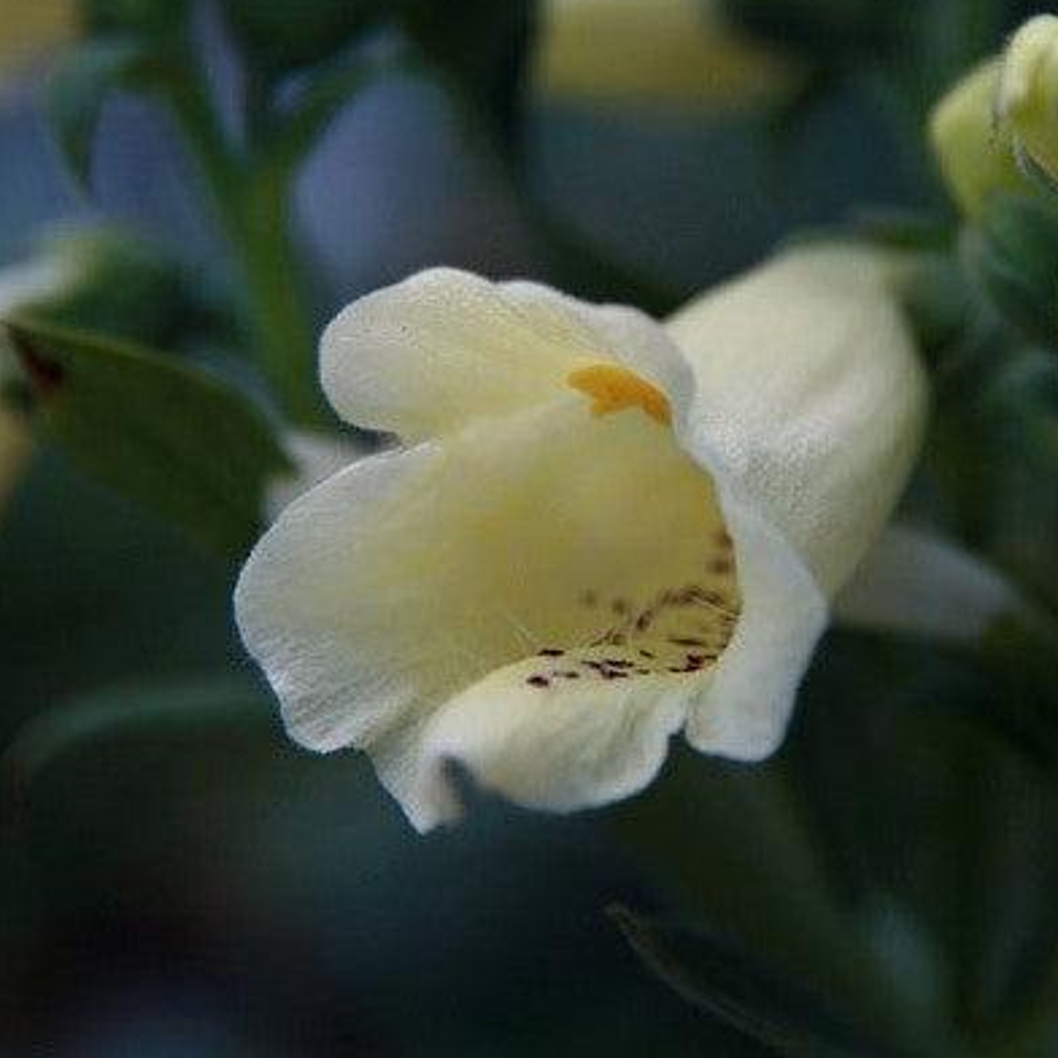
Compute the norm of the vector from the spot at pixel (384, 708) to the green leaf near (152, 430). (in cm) 4.4
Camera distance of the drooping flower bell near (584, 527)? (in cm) 32.3
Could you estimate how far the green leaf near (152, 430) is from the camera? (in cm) 34.0
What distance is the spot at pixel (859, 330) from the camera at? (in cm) 33.3
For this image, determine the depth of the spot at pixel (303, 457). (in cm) 34.5
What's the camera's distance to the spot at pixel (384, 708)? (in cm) 30.4
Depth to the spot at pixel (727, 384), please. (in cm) 32.0
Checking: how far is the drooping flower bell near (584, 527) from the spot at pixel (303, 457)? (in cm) 3.0
